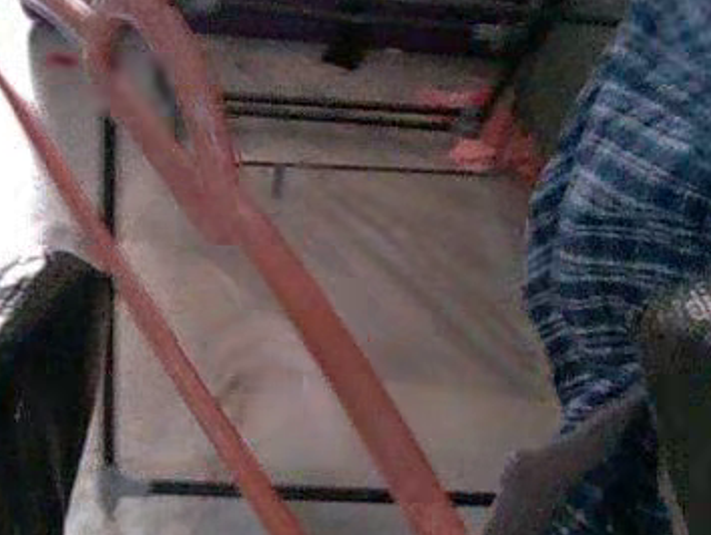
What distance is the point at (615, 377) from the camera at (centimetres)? 36.0 centimetres
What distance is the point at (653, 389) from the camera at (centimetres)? 10.1 centimetres
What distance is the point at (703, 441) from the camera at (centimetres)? 8.9 centimetres
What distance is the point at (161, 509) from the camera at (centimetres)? 90.9 centimetres
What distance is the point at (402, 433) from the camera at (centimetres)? 15.5 centimetres
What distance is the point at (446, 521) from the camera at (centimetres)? 14.9 centimetres
